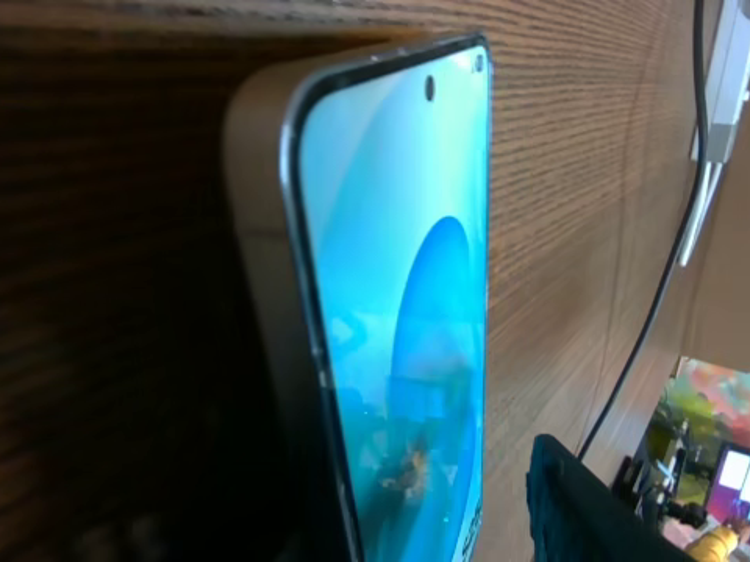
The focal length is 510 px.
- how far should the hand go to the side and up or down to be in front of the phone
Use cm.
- It needs 0.8cm to the left and 6.3cm up.
